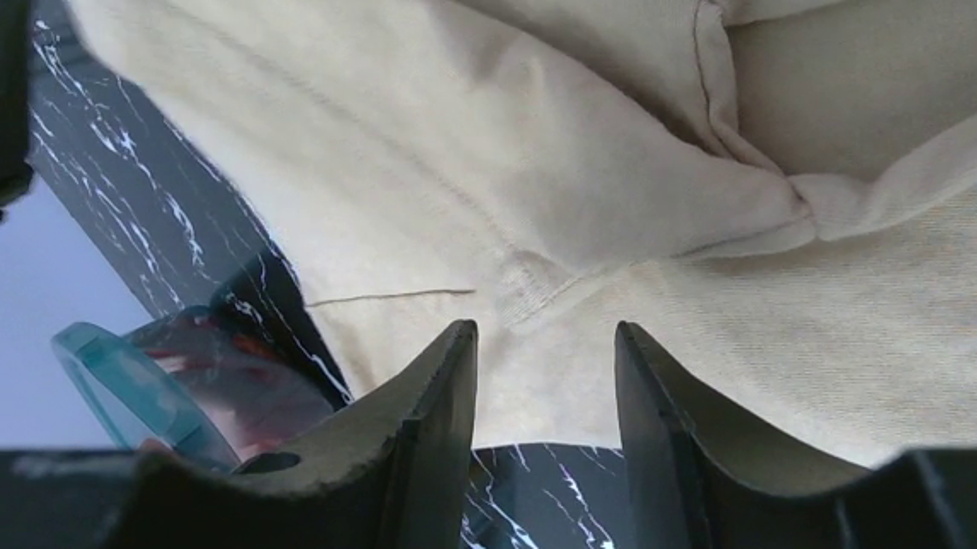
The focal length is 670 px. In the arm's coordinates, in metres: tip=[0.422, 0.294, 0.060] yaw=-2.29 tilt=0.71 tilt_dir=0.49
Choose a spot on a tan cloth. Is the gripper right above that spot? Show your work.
Tan cloth: at (551, 82)
Spot straight below the gripper: (625, 269)
Gap right in the picture: about -0.016 m
Gap up in the picture: about 0.049 m
Picture right, in the arm's axes = (cos(yaw), sin(yaw)) = (cos(-2.29), sin(-2.29)) = (-0.659, -0.752)
Picture up, in the arm's axes = (-sin(yaw), cos(yaw)) = (0.752, -0.659)
Move = gap right * picture right + gap up * picture up = -0.016 * (-0.659, -0.752) + 0.049 * (0.752, -0.659) = (0.047, -0.020) m
New position = tip + move = (0.422, 0.294) + (0.047, -0.020) = (0.469, 0.274) m
Length of the move = sqrt(0.047^2 + (-0.020)^2) = 0.051 m
Lined up (within 0.02 m)? 0.051 >= 0.02, so no
